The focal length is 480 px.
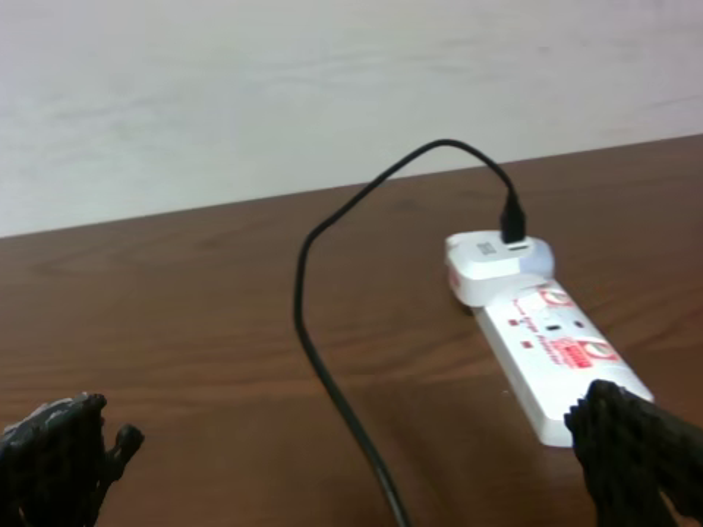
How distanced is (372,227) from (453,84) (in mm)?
214

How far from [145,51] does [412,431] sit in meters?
0.488

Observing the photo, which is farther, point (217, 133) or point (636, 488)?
point (217, 133)

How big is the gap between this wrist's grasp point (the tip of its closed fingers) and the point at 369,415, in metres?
0.219

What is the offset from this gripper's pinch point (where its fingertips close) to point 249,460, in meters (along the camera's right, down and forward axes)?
(-0.057, 0.085, 0.190)

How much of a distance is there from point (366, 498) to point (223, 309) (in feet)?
0.725

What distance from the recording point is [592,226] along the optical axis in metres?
0.469

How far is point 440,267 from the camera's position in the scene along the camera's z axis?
0.436 meters

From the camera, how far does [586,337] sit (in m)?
0.308

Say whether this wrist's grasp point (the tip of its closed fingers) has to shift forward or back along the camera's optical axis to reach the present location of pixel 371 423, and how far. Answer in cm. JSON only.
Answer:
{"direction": "forward", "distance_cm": 20.4}

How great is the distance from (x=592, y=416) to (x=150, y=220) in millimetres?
605

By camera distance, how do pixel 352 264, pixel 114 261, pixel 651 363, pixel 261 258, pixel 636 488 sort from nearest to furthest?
pixel 636 488
pixel 651 363
pixel 352 264
pixel 261 258
pixel 114 261

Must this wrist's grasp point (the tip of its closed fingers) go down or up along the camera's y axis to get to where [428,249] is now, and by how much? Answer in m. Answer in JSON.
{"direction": "up", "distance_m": 0.048}

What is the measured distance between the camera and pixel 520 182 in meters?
0.566

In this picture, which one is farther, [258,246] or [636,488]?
[258,246]

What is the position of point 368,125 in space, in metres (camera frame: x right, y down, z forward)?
(0.020, -0.172, 0.592)

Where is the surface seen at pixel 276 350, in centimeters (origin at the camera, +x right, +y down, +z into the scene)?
(-5.9, 6.7, 36.6)

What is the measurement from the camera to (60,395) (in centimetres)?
34.9

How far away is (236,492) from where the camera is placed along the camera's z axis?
268 mm

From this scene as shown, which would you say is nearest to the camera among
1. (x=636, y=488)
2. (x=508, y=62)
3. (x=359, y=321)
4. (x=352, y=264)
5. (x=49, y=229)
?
(x=636, y=488)

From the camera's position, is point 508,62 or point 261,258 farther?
point 508,62

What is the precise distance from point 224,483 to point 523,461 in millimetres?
170

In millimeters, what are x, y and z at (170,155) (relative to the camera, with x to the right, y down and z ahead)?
(-226, -135, 582)

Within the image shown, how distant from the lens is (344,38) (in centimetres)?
53.8

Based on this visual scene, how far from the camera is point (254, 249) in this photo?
50.5cm

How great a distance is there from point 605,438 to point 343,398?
24.1cm

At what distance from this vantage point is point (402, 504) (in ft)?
0.823
